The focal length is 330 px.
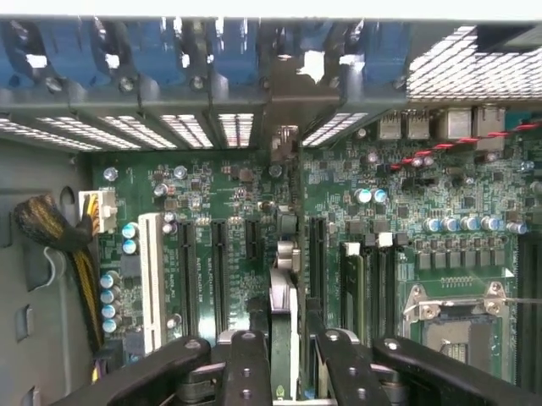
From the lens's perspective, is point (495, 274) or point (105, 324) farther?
point (495, 274)

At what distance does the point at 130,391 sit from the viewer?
79mm

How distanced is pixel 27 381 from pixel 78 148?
4.47 inches

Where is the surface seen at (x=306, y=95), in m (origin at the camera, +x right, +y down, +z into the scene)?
(0.011, -0.034, 0.101)

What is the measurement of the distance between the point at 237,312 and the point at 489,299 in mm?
170

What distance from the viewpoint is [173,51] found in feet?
0.276

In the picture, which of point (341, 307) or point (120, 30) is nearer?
point (120, 30)

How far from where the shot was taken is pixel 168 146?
18.8cm

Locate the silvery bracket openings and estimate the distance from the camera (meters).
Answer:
[236, 128], 0.141 meters

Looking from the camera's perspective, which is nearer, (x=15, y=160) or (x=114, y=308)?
(x=15, y=160)

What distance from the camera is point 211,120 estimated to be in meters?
0.122

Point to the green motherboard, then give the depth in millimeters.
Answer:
(406, 212), 217 millimeters

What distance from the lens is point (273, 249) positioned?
8.31 inches

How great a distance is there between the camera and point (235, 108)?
0.349 ft

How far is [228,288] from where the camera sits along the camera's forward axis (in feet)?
0.688

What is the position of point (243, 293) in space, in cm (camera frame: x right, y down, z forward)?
(-1.7, 5.5, 21.1)

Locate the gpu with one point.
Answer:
(284, 288)

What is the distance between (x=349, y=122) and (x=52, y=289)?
0.166m

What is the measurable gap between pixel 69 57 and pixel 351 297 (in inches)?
7.35

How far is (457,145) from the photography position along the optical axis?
20.4 cm
